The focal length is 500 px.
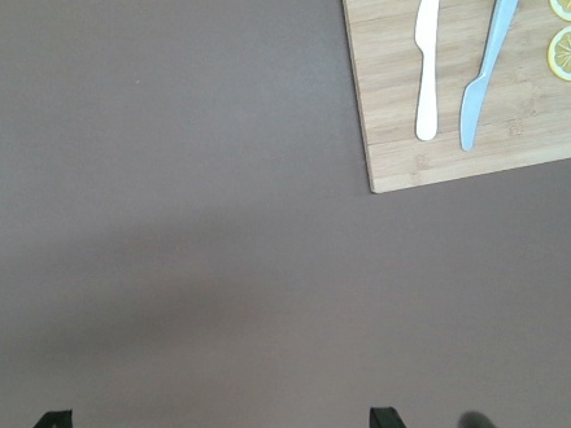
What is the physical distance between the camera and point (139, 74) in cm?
55.3

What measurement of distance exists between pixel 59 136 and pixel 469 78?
18.11 inches

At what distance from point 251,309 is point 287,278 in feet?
0.19

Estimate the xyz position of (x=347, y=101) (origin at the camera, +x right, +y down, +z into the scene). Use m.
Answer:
(0.068, -0.126, 0.575)

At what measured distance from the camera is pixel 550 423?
0.64 m

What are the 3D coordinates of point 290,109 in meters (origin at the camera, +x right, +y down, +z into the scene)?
(0.004, -0.117, 0.571)

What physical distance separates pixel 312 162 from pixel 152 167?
18.2 cm

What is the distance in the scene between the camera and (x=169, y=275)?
583 mm

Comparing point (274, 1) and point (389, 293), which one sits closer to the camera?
point (274, 1)

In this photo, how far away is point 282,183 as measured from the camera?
581mm

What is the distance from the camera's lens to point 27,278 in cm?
57.0

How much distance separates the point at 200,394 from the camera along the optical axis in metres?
0.60

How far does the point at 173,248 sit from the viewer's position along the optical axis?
1.901ft

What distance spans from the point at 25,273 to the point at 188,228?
201 millimetres

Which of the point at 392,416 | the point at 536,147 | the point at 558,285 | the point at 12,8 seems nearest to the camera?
the point at 392,416

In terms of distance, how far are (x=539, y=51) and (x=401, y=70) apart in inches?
5.96

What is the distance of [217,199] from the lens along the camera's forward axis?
0.58 metres

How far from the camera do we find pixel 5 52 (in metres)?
0.54

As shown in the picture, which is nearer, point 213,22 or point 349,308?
point 213,22

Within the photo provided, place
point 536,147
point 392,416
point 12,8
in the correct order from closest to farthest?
point 392,416, point 12,8, point 536,147

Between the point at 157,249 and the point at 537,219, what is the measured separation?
1.471 feet

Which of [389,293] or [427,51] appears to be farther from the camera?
[389,293]

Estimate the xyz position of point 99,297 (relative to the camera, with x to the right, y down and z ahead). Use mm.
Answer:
(-221, 99, 579)
